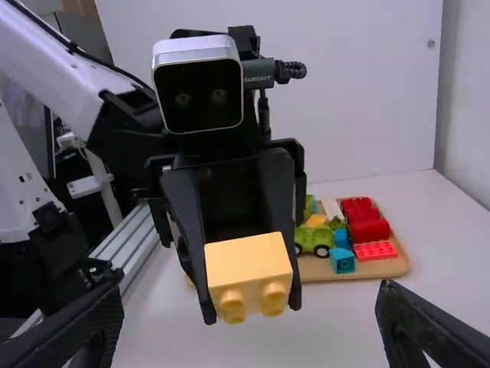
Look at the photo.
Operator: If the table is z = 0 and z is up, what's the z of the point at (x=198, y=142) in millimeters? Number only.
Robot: 301
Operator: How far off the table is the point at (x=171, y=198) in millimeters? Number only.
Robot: 286
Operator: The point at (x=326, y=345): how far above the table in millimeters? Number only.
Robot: 0
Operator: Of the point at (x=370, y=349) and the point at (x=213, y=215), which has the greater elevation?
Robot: point at (x=213, y=215)
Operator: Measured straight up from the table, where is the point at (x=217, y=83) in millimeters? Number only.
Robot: 335
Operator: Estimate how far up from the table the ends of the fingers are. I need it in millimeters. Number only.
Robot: 275
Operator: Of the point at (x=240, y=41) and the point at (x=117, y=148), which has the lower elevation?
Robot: point at (x=117, y=148)
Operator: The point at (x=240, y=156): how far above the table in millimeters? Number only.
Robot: 292
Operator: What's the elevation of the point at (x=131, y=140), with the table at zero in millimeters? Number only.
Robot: 298
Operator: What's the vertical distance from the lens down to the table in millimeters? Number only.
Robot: 343
